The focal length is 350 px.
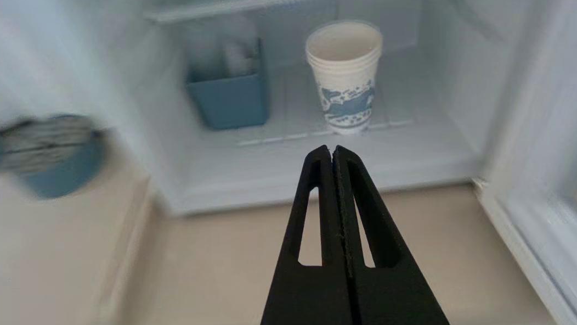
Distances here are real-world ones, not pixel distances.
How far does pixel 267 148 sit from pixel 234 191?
0.217ft

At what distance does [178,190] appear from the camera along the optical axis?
1.317 ft

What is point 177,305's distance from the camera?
1.234 feet

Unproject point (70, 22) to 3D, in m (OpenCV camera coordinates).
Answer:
(-0.156, -0.100, 0.266)

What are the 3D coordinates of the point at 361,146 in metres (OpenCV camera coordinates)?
(0.084, -0.018, 0.408)

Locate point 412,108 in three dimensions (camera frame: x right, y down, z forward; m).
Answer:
(0.151, -0.065, 0.430)

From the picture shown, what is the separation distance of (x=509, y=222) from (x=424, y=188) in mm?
112

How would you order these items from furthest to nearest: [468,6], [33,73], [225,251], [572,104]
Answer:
[33,73] → [225,251] → [468,6] → [572,104]

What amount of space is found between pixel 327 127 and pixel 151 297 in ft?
0.906

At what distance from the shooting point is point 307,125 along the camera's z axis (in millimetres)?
446

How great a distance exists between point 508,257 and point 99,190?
0.517 m

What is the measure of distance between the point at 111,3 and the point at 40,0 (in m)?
0.066

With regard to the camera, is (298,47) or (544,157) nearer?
(544,157)

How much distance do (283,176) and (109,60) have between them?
0.648ft

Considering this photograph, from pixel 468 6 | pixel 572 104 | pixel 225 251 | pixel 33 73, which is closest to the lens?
pixel 572 104

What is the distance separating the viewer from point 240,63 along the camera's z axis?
41.3cm

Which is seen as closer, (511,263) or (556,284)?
(556,284)

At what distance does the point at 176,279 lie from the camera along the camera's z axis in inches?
15.57

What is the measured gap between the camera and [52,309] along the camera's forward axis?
398mm

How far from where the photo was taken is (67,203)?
508 millimetres

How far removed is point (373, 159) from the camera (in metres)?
0.393

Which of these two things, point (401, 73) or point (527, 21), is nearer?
point (527, 21)

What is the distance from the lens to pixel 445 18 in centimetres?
38.2
